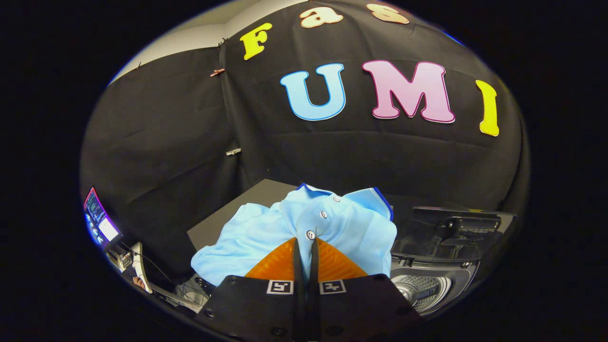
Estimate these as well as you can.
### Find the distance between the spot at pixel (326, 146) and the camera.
The depth is 81.2 cm.

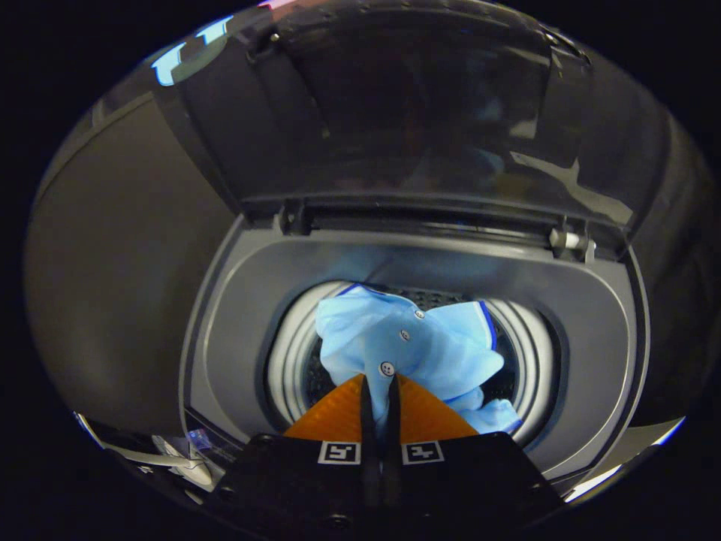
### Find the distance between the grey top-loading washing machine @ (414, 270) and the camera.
The depth is 18.9 cm.

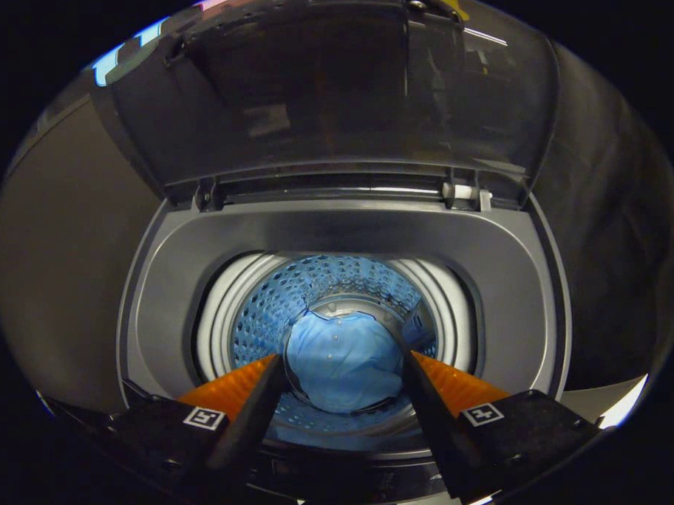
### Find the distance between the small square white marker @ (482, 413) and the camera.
The depth is 5.8 cm.

